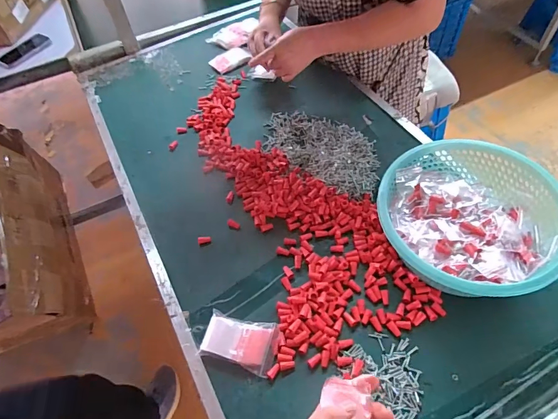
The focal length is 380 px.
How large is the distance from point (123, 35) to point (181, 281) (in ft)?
2.518

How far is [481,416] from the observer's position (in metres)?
0.503

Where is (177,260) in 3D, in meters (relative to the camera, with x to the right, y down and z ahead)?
(-0.184, 0.092, 0.688)

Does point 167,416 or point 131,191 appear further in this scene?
point 167,416

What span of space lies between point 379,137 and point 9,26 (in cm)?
112.2

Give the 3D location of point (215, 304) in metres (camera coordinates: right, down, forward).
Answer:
(-0.104, 0.157, 0.631)

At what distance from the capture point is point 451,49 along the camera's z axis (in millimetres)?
2127

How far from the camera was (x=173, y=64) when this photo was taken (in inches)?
40.97

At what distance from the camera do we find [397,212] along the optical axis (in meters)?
0.624

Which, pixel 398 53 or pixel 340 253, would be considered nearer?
pixel 340 253

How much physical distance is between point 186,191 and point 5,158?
29.90 inches

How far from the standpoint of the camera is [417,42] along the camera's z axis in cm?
92.0

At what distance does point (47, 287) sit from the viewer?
3.599ft

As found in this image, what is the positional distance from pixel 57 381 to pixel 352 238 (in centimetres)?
51.1

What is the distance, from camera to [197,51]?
1059 millimetres

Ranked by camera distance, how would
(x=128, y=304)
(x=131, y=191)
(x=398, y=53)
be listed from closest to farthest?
1. (x=131, y=191)
2. (x=398, y=53)
3. (x=128, y=304)

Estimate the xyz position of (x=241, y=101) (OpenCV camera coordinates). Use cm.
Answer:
(-9.0, -25.6, 90.9)

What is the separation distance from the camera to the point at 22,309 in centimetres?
102.7

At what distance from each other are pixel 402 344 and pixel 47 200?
3.939 ft

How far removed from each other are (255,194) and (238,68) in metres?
0.421

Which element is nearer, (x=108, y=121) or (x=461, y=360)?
(x=461, y=360)

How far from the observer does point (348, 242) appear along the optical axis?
2.201 feet

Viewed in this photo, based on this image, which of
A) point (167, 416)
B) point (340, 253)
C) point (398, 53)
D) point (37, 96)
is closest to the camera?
point (340, 253)
